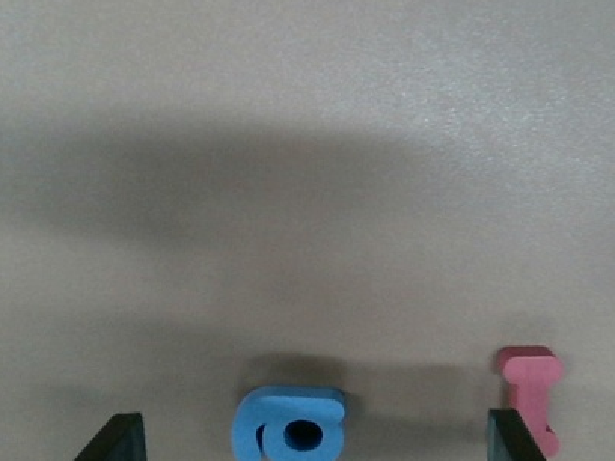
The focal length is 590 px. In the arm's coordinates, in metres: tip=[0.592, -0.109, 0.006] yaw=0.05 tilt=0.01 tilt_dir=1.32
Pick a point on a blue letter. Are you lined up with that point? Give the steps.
Blue letter: at (294, 427)
Where the gripper would land: (318, 416)
Error right in the picture ≈ -0.007 m
Error up in the picture ≈ -0.006 m
Picture right, in the arm's axes = (cos(yaw), sin(yaw)) = (cos(0.05), sin(0.05)) = (0.999, 0.050)
Picture up, in the arm's axes = (-sin(yaw), cos(yaw)) = (-0.050, 0.999)
Move = error right × picture right + error up × picture up = -0.007 × (0.999, 0.050) + (-0.006) × (-0.050, 0.999) = (-0.007, -0.006) m
Goal = tip + move = (0.592, -0.109) + (-0.007, -0.006) = (0.585, -0.115) m
Length of the move = √((-0.007)² + (-0.006)²) = 0.009 m
Lined up (within 0.02 m)? 0.009 < 0.02, so yes
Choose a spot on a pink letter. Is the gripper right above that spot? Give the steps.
Pink letter: at (532, 398)
Where the gripper would land: (318, 416)
Error right in the picture ≈ 0.061 m
Error up in the picture ≈ 0.005 m
Picture right, in the arm's axes = (cos(yaw), sin(yaw)) = (cos(0.05), sin(0.05)) = (0.999, 0.050)
Picture up, in the arm's axes = (-sin(yaw), cos(yaw)) = (-0.050, 0.999)
Move = error right × picture right + error up × picture up = 0.061 × (0.999, 0.050) + 0.005 × (-0.050, 0.999) = (0.061, 0.008) m
Goal = tip + move = (0.592, -0.109) + (0.061, 0.008) = (0.653, -0.101) m
Length of the move = √(0.061² + 0.008²) = 0.062 m
Lined up (within 0.02 m)? 0.062 ≥ 0.02, so no
